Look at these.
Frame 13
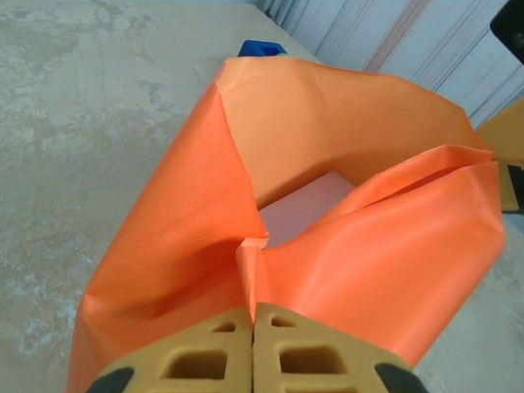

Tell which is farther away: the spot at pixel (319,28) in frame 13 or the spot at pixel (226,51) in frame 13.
spot at pixel (319,28) in frame 13

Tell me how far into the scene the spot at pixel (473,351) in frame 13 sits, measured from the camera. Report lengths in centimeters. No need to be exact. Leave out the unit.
38

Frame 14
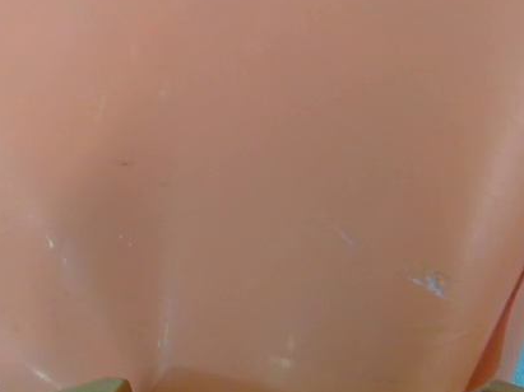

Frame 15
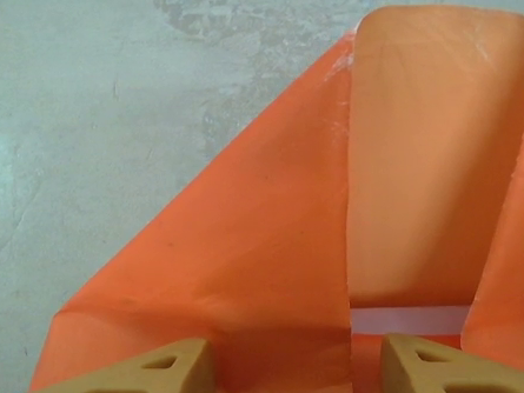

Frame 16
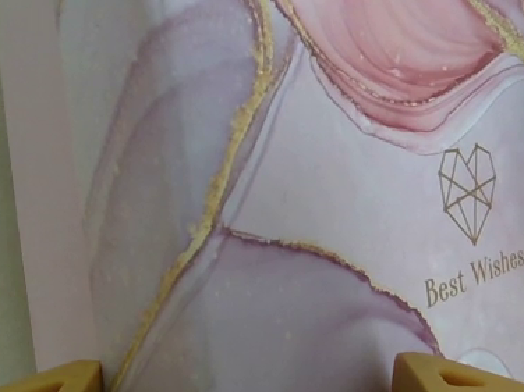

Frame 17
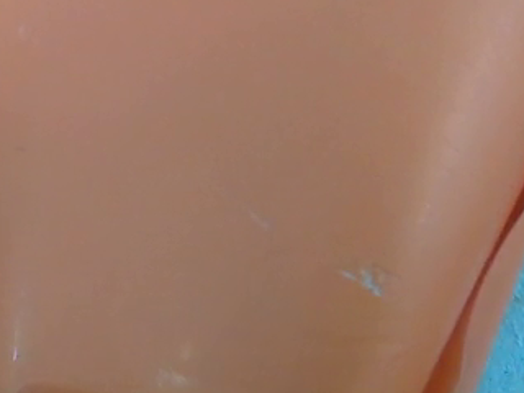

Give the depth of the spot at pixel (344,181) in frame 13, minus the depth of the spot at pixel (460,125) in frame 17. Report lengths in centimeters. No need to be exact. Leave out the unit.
11

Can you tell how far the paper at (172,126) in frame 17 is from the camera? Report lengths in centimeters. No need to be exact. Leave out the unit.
8

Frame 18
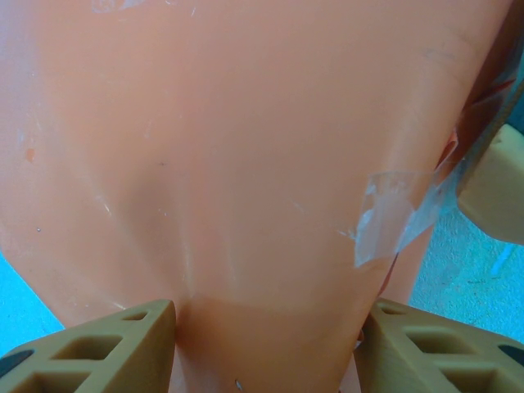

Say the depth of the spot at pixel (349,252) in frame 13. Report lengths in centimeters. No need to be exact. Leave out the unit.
12

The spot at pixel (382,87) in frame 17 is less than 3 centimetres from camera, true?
no

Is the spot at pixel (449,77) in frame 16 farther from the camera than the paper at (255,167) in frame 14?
yes

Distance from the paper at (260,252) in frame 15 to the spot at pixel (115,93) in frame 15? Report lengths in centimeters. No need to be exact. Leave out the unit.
28

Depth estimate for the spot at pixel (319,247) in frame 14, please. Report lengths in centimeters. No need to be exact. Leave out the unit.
8

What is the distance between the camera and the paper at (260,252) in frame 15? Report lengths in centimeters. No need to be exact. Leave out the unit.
8

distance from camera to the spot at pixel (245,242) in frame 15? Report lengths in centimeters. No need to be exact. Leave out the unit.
8

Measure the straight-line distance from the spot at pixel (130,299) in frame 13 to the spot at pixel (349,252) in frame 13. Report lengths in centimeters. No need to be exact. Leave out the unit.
7

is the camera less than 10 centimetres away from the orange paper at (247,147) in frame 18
yes

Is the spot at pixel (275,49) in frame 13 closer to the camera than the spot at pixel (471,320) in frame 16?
no

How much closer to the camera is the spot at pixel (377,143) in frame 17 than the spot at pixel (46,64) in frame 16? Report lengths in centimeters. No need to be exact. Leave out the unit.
2

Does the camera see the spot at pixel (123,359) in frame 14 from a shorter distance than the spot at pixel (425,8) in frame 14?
no

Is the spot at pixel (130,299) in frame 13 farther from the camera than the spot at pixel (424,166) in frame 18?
yes

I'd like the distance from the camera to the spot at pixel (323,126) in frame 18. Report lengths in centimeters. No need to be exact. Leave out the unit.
8

